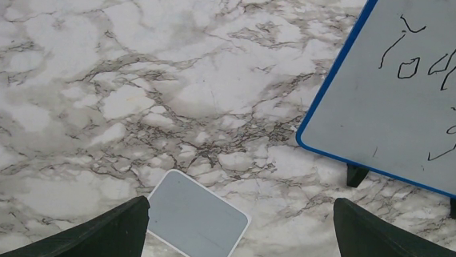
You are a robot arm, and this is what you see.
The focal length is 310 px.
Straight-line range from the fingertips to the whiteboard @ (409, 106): 21.0 centimetres.
